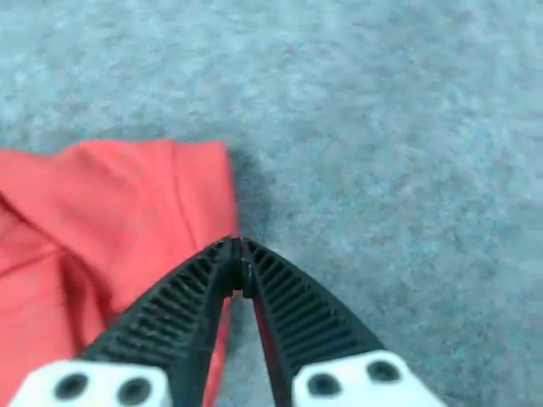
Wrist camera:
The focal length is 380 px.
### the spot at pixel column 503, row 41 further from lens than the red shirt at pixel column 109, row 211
yes

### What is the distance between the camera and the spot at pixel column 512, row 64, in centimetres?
roughly 16.9 cm

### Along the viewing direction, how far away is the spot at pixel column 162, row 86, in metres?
roughly 0.161 m

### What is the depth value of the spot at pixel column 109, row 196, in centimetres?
roughly 14.2 cm

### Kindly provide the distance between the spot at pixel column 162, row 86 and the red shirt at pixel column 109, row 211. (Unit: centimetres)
roughly 5.6 cm

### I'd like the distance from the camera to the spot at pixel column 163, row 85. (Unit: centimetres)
roughly 16.1 cm

